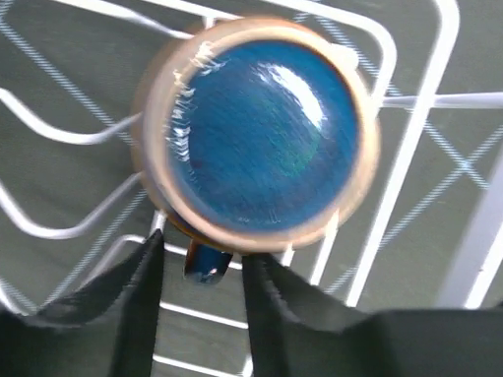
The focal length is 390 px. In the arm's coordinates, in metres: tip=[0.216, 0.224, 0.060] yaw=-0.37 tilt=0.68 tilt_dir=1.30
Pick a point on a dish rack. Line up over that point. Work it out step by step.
Dish rack: at (495, 221)
Spot straight below the gripper: (203, 242)
Gap right in the picture ≈ 0.144 m
Gap up in the picture ≈ -0.002 m
Picture right, in the arm's axes = (cos(yaw), sin(yaw)) = (cos(-0.37), sin(-0.37)) = (0.932, -0.362)
Picture up, in the arm's axes = (-sin(yaw), cos(yaw)) = (0.362, 0.932)
Move = gap right × picture right + gap up × picture up = 0.144 × (0.932, -0.362) + (-0.002) × (0.362, 0.932) = (0.133, -0.054) m
Goal = tip + move = (0.216, 0.224) + (0.133, -0.054) = (0.349, 0.170) m
Distance to move = √(0.133² + (-0.054)²) = 0.144 m
Lined up already (within 0.02 m)? 0.144 ≥ 0.02, so no
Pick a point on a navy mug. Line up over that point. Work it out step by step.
Navy mug: at (256, 133)
Spot straight below the gripper: (203, 242)
Gap right in the picture ≈ 0.019 m
Gap up in the picture ≈ 0.043 m
Picture right, in the arm's axes = (cos(yaw), sin(yaw)) = (cos(-0.37), sin(-0.37)) = (0.932, -0.362)
Picture up, in the arm's axes = (-sin(yaw), cos(yaw)) = (0.362, 0.932)
Move = gap right × picture right + gap up × picture up = 0.019 × (0.932, -0.362) + 0.043 × (0.362, 0.932) = (0.033, 0.033) m
Goal = tip + move = (0.216, 0.224) + (0.033, 0.033) = (0.249, 0.257) m
Distance to move = √(0.033² + 0.033²) = 0.047 m
Lined up already (within 0.02 m)? 0.047 ≥ 0.02, so no
